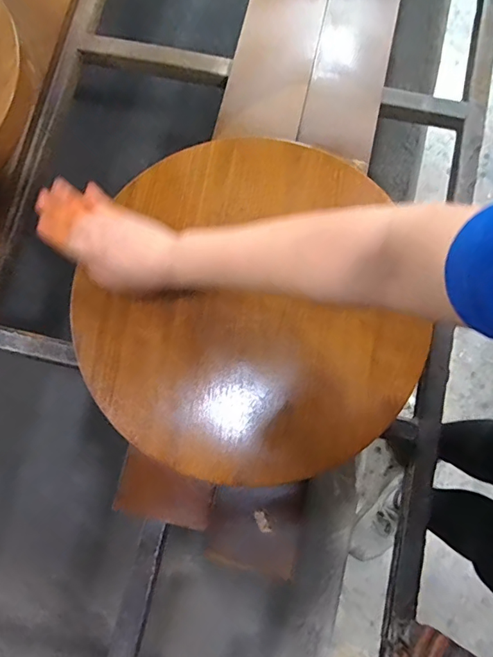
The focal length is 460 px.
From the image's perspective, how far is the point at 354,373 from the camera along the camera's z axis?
0.52 metres

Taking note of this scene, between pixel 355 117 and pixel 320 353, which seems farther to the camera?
pixel 355 117

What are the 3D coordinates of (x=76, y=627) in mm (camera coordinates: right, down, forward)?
(-320, 564, 865)

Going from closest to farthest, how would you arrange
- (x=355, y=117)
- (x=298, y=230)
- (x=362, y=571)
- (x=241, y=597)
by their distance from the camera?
(x=298, y=230)
(x=355, y=117)
(x=241, y=597)
(x=362, y=571)

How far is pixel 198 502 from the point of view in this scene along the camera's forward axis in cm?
58.3

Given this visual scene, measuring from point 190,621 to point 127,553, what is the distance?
177 mm

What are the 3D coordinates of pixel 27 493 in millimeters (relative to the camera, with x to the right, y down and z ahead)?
(-430, 324, 904)

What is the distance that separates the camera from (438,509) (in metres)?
1.03

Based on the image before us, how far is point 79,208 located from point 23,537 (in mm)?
695

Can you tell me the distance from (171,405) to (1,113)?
456 millimetres

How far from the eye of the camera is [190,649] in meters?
0.83

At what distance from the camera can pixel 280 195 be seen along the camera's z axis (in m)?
0.55

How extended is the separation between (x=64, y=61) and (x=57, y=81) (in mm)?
38

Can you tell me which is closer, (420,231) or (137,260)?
(420,231)

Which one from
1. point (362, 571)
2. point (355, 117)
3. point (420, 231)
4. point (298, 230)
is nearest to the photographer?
point (420, 231)

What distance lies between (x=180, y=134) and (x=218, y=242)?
73.5 cm

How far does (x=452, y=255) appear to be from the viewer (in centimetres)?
30.2

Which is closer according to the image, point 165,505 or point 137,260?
point 137,260

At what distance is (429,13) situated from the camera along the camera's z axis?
107.0 centimetres

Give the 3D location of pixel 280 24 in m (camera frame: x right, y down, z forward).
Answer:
(0.055, -0.484, 0.730)

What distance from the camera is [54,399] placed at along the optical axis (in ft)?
3.13

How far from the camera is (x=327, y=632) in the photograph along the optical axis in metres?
0.85

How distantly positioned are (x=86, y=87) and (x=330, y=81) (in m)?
0.57
